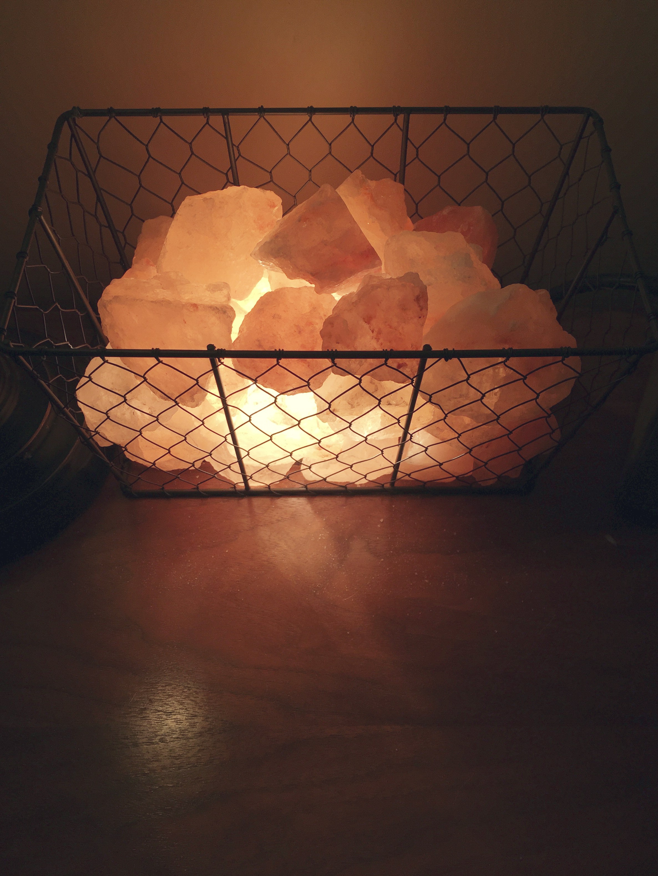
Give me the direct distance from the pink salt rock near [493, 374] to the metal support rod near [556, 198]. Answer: 10.9 centimetres.
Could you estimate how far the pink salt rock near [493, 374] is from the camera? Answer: 24.0 centimetres.
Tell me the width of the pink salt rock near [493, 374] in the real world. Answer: 5.6 centimetres.
